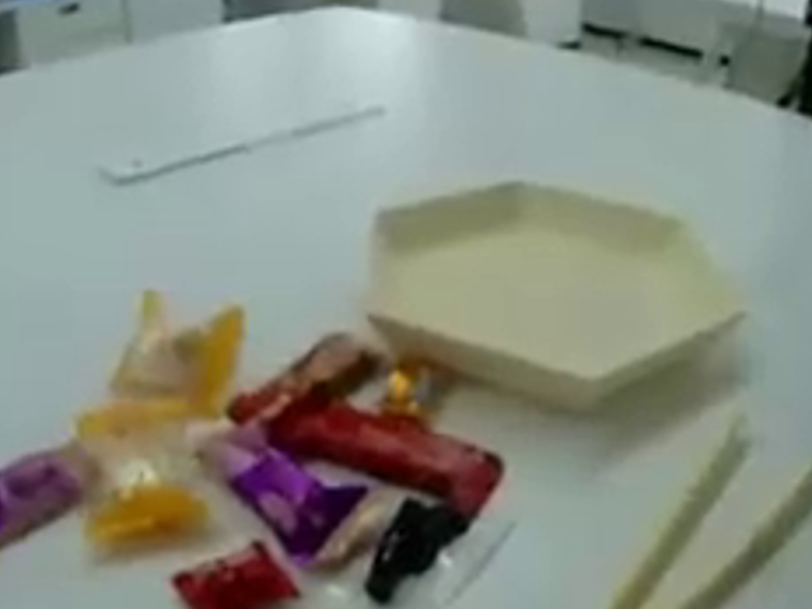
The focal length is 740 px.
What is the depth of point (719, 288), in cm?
38.3
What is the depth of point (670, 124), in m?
0.75
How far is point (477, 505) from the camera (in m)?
0.28
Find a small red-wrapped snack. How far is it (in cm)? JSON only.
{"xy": [386, 446], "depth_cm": 29.9}
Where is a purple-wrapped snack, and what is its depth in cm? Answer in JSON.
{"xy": [29, 491], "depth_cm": 26.3}
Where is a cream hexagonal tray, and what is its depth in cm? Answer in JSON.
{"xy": [551, 292], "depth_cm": 42.6}
